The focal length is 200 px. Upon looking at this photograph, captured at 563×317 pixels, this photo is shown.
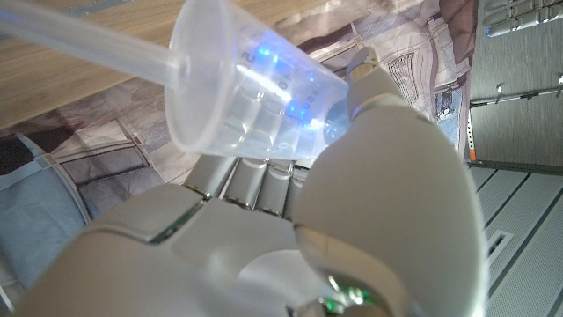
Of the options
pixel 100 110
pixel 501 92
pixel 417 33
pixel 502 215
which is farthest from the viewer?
pixel 501 92

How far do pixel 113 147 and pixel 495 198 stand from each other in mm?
2411

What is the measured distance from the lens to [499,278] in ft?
3.72

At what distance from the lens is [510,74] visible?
1574 mm

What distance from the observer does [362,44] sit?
756 mm

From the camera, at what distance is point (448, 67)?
0.89 m

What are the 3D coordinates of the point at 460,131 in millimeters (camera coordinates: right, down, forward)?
(931, -165, 1041)

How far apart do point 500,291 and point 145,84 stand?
5.987 ft

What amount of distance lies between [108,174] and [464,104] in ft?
4.80

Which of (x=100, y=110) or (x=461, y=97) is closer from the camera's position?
(x=100, y=110)

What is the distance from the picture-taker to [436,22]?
856 mm

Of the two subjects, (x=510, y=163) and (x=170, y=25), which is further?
(x=510, y=163)

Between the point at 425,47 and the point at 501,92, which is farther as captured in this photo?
the point at 501,92

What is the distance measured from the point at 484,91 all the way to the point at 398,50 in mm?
1596

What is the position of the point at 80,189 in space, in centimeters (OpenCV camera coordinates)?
(-49.5, 5.4, 47.7)

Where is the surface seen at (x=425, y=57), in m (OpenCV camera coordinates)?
(0.608, -0.431, 0.851)

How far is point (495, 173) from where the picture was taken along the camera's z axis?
1.80 metres

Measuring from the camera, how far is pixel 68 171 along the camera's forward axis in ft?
1.53

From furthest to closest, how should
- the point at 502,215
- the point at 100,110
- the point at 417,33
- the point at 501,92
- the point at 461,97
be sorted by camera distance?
the point at 501,92, the point at 502,215, the point at 461,97, the point at 417,33, the point at 100,110

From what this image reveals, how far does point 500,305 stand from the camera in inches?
40.87

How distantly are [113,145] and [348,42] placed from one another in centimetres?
78.9

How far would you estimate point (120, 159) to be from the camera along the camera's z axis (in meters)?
0.49

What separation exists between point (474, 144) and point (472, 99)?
16.74 inches
